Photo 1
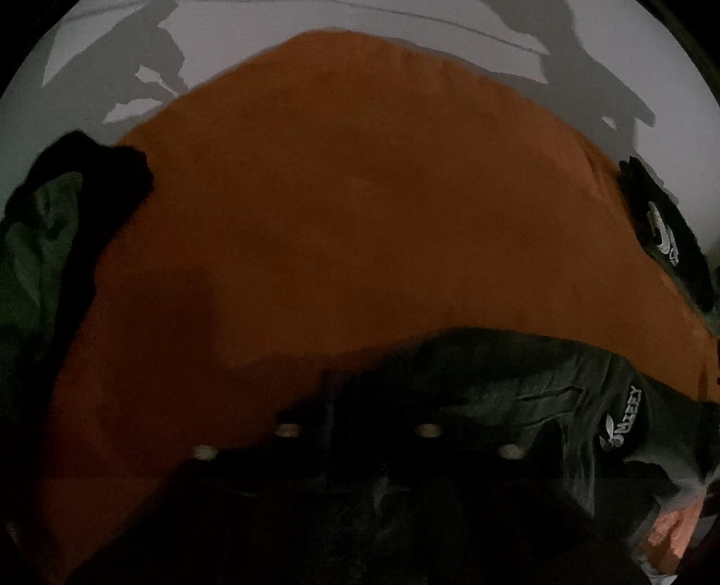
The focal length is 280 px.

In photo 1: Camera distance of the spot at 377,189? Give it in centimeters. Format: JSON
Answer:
{"result_cm": 24.1}
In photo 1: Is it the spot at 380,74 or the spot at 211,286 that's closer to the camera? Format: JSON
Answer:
{"result": "spot at 211,286"}
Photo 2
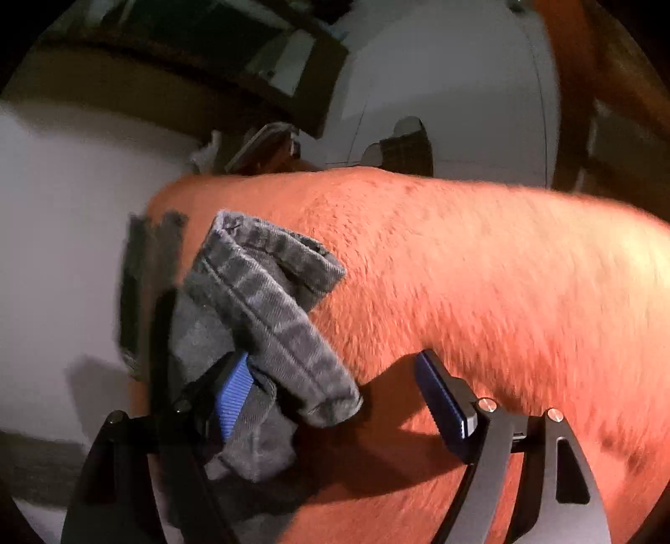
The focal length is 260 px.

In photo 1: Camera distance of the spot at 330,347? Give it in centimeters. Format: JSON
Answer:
{"result_cm": 17.8}
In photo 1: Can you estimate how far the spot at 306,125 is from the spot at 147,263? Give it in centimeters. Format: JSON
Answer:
{"result_cm": 22.9}
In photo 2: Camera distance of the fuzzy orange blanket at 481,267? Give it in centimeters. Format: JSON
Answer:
{"result_cm": 10.6}
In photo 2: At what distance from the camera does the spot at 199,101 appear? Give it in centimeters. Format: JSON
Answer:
{"result_cm": 62.7}
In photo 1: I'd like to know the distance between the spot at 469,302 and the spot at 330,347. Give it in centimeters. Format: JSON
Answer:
{"result_cm": 11.0}
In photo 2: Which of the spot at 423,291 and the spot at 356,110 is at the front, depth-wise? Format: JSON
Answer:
{"result": "spot at 423,291"}
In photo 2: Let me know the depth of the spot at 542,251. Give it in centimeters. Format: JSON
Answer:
{"result_cm": 8.8}
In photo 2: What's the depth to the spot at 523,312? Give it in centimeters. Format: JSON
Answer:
{"result_cm": 8.5}
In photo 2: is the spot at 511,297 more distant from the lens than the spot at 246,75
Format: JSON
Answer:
{"result": false}
